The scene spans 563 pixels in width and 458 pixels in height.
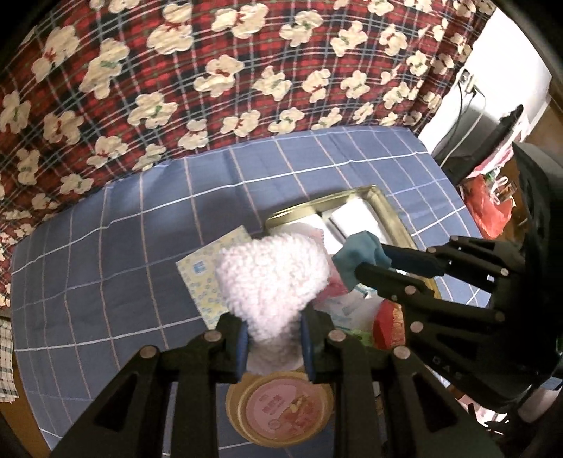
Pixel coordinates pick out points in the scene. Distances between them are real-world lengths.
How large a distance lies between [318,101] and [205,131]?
0.752ft

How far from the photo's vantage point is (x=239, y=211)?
320mm

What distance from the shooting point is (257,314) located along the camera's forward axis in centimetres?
8.6

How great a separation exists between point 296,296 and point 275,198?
0.849 feet

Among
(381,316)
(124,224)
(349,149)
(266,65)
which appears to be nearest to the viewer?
(381,316)

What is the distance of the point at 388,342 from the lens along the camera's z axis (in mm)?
196

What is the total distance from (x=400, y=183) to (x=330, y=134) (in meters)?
0.188

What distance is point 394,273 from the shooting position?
0.123 m

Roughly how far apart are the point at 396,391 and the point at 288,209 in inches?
9.45

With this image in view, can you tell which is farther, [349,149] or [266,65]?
[349,149]

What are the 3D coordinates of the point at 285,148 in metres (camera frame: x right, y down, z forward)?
(0.019, -0.180, 0.390)

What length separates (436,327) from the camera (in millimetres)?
78

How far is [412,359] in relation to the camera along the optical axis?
59mm

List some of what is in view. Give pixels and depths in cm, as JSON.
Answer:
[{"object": "gold tin", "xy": [384, 211], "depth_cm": 31.2}, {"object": "fluffy pale pink towel", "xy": [273, 278], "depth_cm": 9.4}, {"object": "blue checked cloth", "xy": [106, 264], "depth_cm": 25.6}, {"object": "pink label", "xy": [282, 412], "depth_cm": 16.6}]

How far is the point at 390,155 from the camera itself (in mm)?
426

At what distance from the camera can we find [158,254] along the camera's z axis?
0.276 metres

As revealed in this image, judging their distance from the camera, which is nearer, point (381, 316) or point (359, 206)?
point (381, 316)

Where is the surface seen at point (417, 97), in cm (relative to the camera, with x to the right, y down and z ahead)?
(39.7, -39.8, 39.8)
